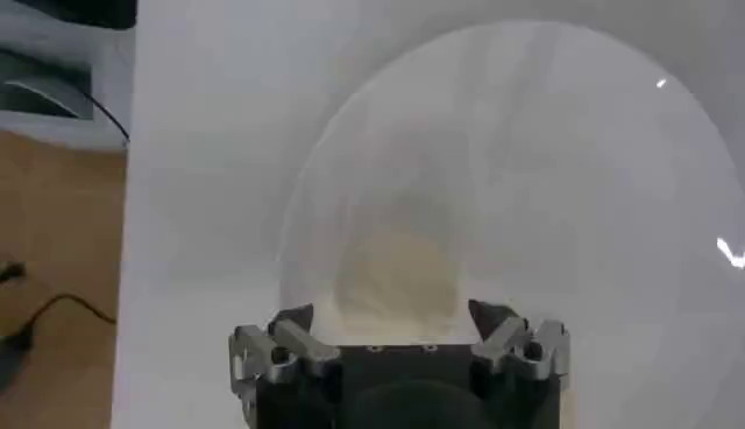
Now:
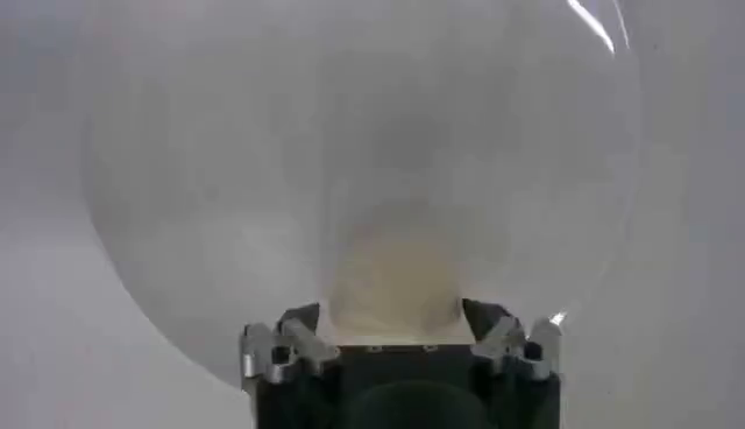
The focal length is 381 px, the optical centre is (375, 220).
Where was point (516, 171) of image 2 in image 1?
[626, 301]
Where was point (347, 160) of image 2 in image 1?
[484, 280]
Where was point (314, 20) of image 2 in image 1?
[473, 166]
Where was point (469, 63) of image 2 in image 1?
[595, 208]
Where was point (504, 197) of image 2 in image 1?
[614, 322]
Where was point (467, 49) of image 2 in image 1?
[594, 196]
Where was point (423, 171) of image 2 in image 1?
[545, 295]
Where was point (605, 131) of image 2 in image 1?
[713, 275]
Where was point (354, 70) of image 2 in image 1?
[499, 207]
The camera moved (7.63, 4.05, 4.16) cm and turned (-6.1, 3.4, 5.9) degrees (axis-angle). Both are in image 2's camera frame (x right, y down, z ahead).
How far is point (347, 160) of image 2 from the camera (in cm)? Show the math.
Match in image 1: (484, 280)
Lens distortion: small
Corrected for the turn = (484, 280) rotated by (6.1, -3.4, -5.9) degrees = (462, 228)
Shift in x = 462 − 347 = 115 px
Pixels from centre = 462 − 375 = 87 px
Depth = (focal length × move right − pixels from centre × move ahead) / shift = (381 × 7.63 − 87 × 4.16) / 115 = (2907.03 − 361.92) / 115 = 2545.11 / 115 = 22.1 cm
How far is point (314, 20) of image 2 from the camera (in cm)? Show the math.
Match in image 1: (473, 166)
Lens distortion: small
Corrected for the turn = (473, 166) rotated by (6.1, -3.4, -5.9) degrees = (443, 116)
Shift in x = 443 − 314 = 129 px
Pixels from centre = 443 − 375 = 68 px
Depth = (focal length × move right − pixels from centre × move ahead) / shift = (381 × 7.63 − 68 × 4.16) / 129 = (2907.03 − 282.88) / 129 = 2624.15 / 129 = 20.3 cm
